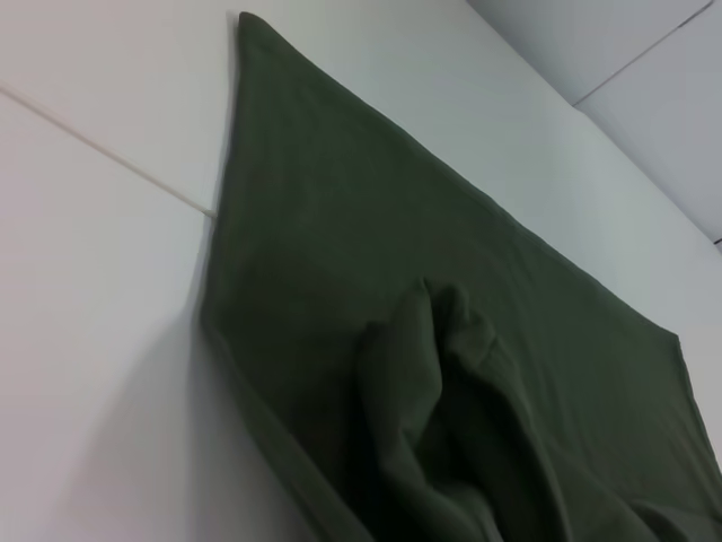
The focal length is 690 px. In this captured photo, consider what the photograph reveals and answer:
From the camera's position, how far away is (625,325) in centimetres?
61.3

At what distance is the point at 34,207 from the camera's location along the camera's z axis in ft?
0.824

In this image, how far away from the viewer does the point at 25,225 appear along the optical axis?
244 millimetres

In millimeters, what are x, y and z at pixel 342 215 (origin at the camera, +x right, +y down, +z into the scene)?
(-6, -34, 384)

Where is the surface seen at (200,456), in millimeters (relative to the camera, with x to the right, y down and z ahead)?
(-54, 64, 246)

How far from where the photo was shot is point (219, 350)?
27.3 cm

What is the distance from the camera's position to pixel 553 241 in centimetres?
61.1

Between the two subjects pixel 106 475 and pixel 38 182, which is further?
pixel 38 182

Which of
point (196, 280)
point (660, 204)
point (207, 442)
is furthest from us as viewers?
point (660, 204)

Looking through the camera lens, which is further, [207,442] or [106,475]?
[207,442]

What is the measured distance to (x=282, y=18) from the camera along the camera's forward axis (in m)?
0.464

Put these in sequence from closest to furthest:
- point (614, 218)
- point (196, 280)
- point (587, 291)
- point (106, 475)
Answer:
1. point (106, 475)
2. point (196, 280)
3. point (587, 291)
4. point (614, 218)

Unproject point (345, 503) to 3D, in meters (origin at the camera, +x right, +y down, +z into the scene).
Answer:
(-0.003, 0.091, 0.275)

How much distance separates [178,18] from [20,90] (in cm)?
12.9

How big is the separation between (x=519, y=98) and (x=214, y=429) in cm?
61.5

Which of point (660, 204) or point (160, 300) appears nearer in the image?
point (160, 300)

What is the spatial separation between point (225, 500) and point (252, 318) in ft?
0.260

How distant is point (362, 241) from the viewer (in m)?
0.386

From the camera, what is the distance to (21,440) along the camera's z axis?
0.205 m

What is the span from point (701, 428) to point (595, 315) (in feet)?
0.480

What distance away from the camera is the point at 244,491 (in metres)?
0.251

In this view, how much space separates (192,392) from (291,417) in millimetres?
43

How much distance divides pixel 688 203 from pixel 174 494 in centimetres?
105.1
